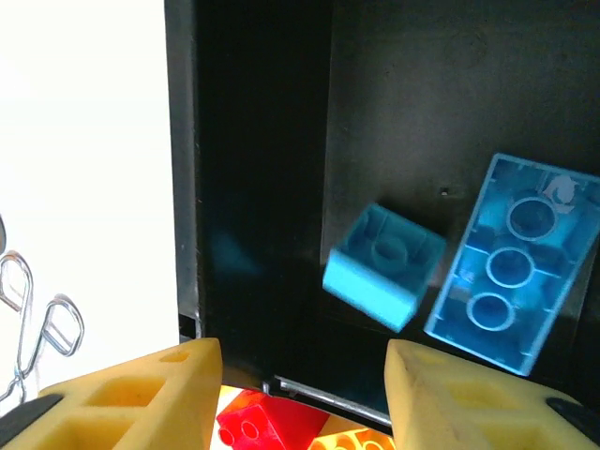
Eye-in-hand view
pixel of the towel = not in the image
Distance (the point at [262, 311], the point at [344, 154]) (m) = 0.071
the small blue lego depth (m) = 0.124
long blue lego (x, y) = [511, 272]
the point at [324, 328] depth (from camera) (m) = 0.168
